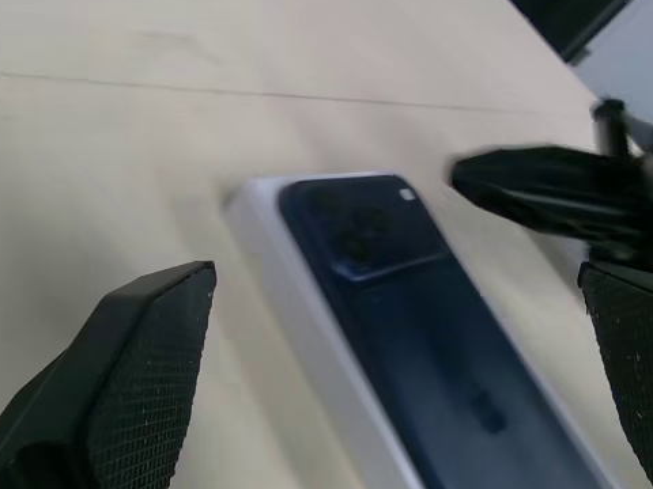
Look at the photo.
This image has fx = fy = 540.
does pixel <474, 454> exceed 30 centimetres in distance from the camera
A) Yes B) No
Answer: B
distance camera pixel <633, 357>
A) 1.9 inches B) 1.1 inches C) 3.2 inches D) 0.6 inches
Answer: C
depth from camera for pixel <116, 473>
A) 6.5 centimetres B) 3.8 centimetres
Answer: A
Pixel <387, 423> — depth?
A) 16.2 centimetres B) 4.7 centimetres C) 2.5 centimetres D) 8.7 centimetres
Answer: A
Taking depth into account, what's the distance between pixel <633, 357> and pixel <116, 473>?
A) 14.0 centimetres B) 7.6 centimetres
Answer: B
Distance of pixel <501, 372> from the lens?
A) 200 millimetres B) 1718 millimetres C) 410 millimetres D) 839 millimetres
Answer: A
